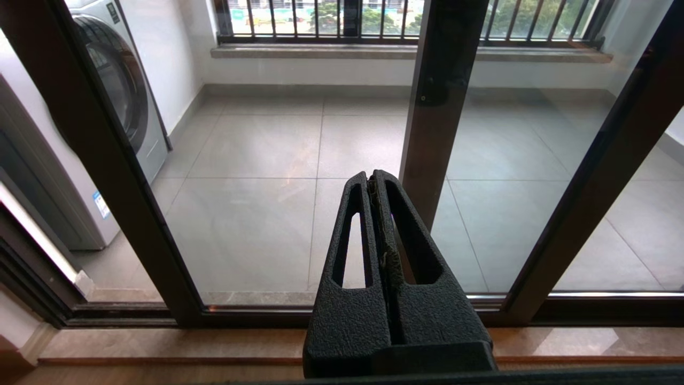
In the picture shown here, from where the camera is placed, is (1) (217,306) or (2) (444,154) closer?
(2) (444,154)

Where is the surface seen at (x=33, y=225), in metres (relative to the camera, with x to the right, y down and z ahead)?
(-0.837, 0.089, 0.922)

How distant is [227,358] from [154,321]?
26.9 cm

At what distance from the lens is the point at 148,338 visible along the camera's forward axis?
0.998 m

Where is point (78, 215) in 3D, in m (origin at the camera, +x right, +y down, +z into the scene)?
(-0.882, 0.076, 1.135)

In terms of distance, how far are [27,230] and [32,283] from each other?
5.69 inches

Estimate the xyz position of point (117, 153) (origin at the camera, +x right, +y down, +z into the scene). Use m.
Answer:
(-0.400, -0.071, 0.608)

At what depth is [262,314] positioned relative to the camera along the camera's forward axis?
100.4cm

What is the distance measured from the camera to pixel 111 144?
1.953 ft

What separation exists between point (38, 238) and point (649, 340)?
1.789m

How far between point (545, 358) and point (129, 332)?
1225 millimetres

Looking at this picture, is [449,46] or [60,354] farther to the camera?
[60,354]

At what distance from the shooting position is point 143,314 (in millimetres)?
1061

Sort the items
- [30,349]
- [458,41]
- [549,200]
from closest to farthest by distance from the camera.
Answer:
1. [458,41]
2. [549,200]
3. [30,349]

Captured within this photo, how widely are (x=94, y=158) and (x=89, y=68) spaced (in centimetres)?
17.3

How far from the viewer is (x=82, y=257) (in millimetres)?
1246

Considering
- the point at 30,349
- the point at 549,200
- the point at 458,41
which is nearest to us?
the point at 458,41

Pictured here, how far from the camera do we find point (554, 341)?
3.359ft

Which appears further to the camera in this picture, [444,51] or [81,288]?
[81,288]

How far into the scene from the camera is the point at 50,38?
477 mm

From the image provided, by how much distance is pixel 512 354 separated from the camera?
0.989 meters

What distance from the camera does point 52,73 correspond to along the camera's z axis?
50.9cm

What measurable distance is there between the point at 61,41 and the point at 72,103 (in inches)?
4.00
